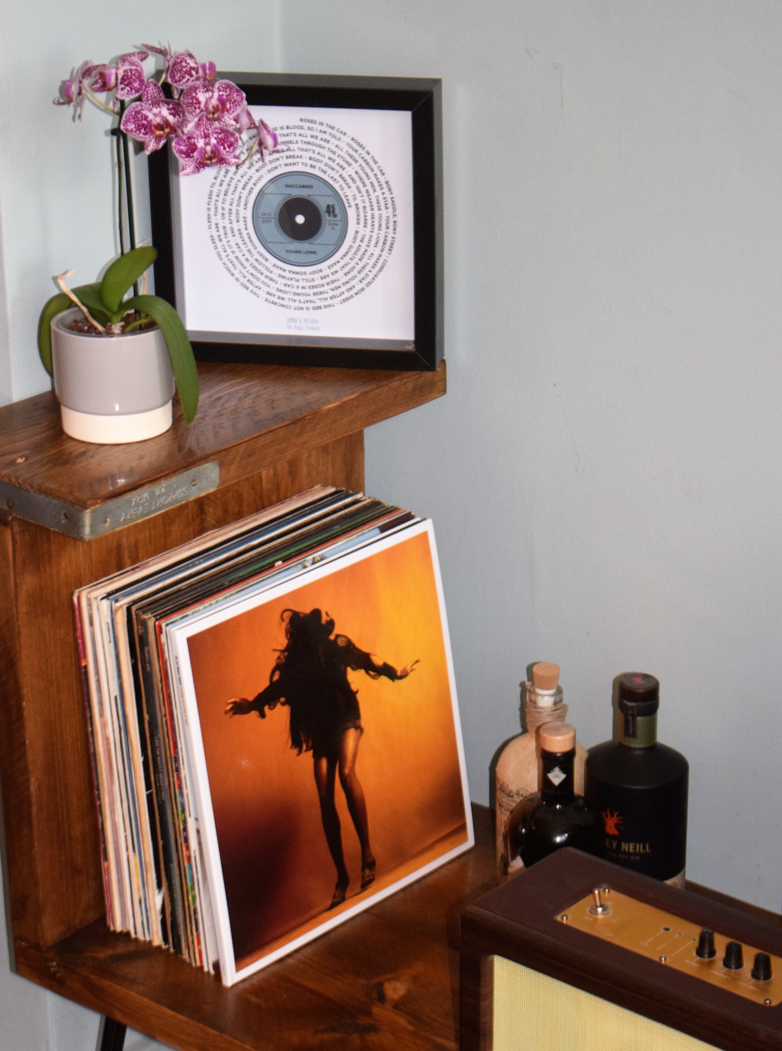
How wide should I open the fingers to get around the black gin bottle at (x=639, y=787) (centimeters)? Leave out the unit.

9.2

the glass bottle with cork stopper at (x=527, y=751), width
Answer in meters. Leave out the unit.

0.074

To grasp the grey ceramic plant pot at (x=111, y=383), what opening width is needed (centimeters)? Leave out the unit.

11.6

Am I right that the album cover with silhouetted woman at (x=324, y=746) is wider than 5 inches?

yes

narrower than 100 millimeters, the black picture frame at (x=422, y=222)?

no

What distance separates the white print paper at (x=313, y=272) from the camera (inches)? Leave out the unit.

74.0

